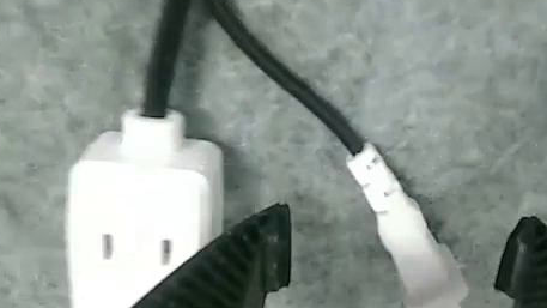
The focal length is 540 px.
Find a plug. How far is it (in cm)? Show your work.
Position in the image: (144, 207)
Edges: (67, 264), (209, 142)
Span in pixels = √((209 − 67)² + (264 − 142)²) = 187 px
True span ≈ 3.8 cm
Depth = focal length × true span ÷ span in pixels = 540 × 3.8 ÷ 187 = 11.0 cm
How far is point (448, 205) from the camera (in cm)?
13.6
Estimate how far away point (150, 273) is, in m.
0.115
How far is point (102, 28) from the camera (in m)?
0.114
